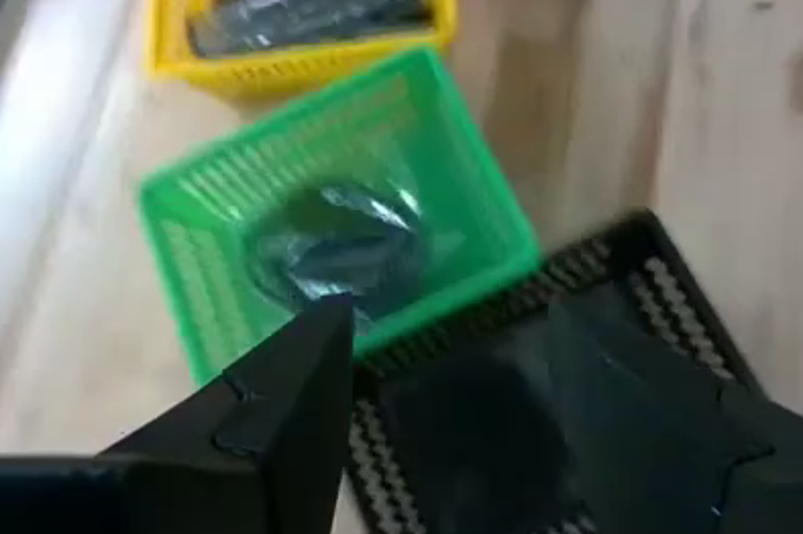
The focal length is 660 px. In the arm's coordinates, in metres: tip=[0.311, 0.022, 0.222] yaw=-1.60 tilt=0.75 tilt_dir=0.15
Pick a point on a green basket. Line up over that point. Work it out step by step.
Green basket: pixel (212, 253)
Going straight down, the gripper lands at: (487, 432)
Offset right in the picture ≈ -0.131 m
Offset up in the picture ≈ 0.085 m
Picture right, in the arm's axes = (cos(yaw), sin(yaw)) = (cos(-1.60), sin(-1.60)) = (-0.029, -1.000)
Picture up, in the arm's axes = (-sin(yaw), cos(yaw)) = (1.000, -0.029)
Move = offset right × picture right + offset up × picture up = -0.131 × (-0.029, -1.000) + 0.085 × (1.000, -0.029) = (0.089, 0.129) m
New position = tip + move = (0.311, 0.022) + (0.089, 0.129) = (0.400, 0.151) m
Length of the move = √(0.089² + 0.129²) = 0.157 m
Already lined up (within 0.02 m)? 0.157 ≥ 0.02, so no
